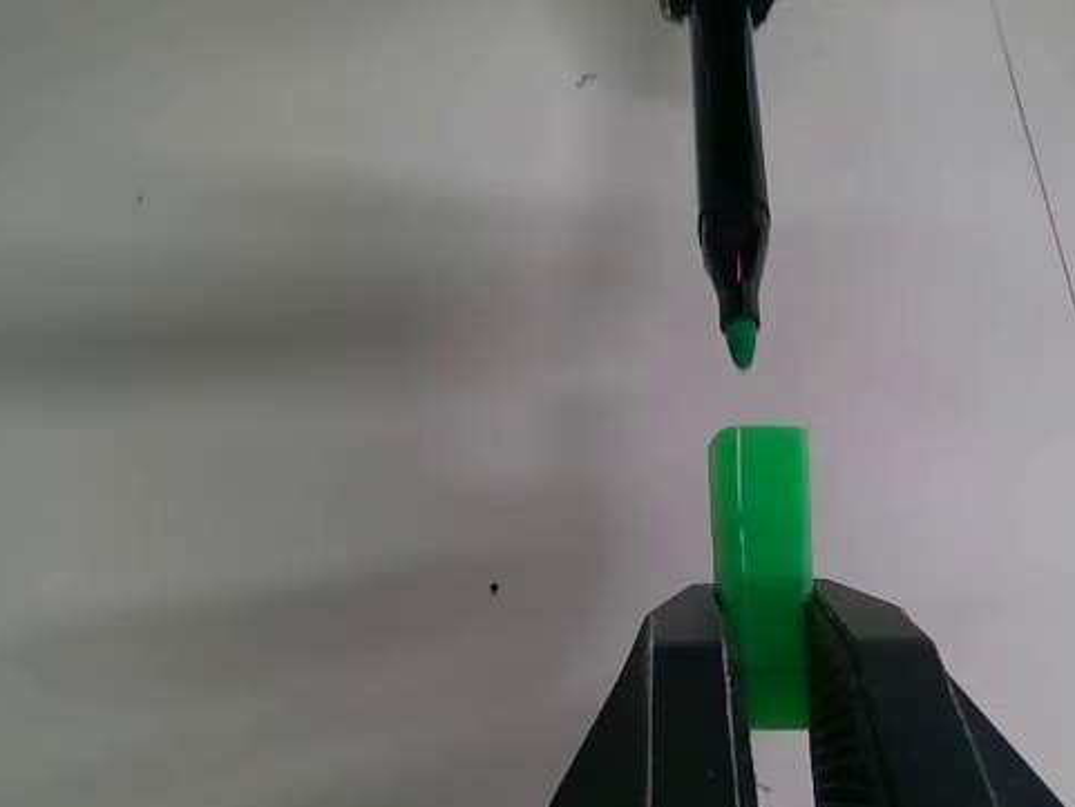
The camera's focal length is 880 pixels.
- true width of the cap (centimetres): 1.0
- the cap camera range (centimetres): 9.5
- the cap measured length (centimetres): 3.3
